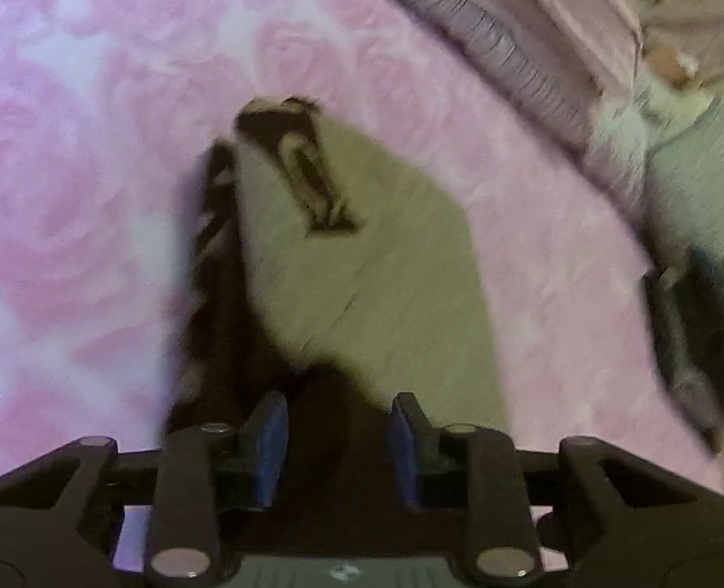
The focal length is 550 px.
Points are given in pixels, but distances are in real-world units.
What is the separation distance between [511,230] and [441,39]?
300mm

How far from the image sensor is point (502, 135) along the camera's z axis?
71.9 centimetres

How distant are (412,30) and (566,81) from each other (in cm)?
28.1

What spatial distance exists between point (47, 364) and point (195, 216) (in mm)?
125

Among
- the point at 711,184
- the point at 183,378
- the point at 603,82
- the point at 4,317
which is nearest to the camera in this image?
the point at 4,317

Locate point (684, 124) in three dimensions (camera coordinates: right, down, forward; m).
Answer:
(0.686, -0.352, 0.977)

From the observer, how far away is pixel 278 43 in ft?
1.382

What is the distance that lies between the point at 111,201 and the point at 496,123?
588mm

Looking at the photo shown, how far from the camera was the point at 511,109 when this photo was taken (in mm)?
799

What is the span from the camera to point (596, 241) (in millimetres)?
856

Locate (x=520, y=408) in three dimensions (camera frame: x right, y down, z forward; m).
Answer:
(0.142, 0.103, 0.471)

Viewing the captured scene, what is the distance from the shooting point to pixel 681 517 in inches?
2.54

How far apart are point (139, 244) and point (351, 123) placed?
0.251 meters

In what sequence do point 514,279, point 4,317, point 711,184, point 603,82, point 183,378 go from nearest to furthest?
1. point 4,317
2. point 183,378
3. point 514,279
4. point 603,82
5. point 711,184

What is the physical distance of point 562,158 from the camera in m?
0.895

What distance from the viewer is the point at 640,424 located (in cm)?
71.5

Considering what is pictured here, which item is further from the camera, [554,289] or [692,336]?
[692,336]

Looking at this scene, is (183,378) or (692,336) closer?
(183,378)

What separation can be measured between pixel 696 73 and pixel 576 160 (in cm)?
116.7

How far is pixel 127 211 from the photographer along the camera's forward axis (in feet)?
0.865

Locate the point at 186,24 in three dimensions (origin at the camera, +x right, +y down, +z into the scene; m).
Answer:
(-0.127, -0.195, 0.349)

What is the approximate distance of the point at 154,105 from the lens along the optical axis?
0.302 meters

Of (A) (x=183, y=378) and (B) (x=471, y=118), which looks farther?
(B) (x=471, y=118)
